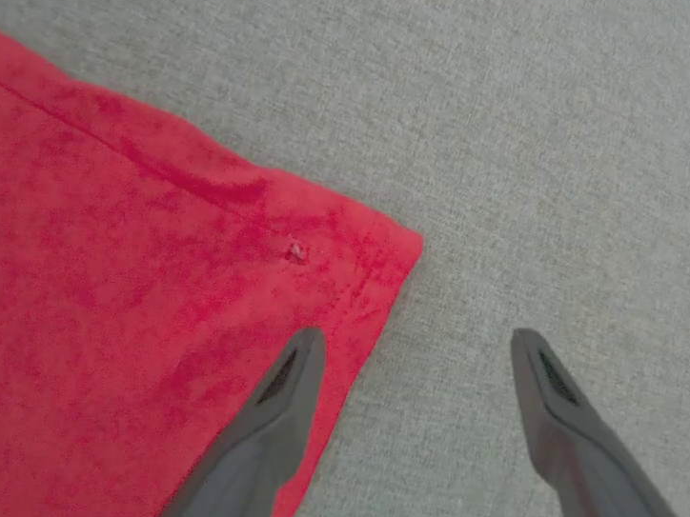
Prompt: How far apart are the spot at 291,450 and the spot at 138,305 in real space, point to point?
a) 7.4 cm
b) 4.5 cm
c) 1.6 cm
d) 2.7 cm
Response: a

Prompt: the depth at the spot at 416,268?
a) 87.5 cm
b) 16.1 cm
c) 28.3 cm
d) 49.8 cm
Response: b

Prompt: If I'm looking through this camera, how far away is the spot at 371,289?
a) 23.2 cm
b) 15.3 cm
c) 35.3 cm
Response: b

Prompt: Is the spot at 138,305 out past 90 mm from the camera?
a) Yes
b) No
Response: a

